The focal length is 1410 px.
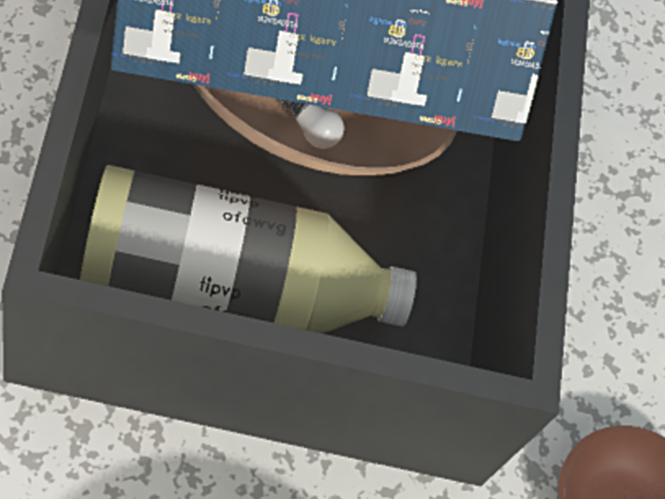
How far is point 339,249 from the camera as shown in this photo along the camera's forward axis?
0.73 m

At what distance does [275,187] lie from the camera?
0.81 metres

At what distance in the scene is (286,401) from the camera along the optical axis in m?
0.69

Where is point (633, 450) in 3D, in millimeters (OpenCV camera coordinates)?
(160, 108, 776)

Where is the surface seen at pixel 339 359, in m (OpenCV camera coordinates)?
(0.003, 0.050, 0.646)

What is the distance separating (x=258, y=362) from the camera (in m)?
0.66

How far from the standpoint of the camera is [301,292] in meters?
0.72

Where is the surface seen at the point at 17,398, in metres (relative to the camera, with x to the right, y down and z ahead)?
(-0.166, 0.079, 0.730)

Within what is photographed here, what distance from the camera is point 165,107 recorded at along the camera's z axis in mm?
821

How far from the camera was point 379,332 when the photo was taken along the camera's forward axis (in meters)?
0.79

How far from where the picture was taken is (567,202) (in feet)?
2.32

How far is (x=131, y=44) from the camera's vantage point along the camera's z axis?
25.45 inches

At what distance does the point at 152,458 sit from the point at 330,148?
0.20 metres
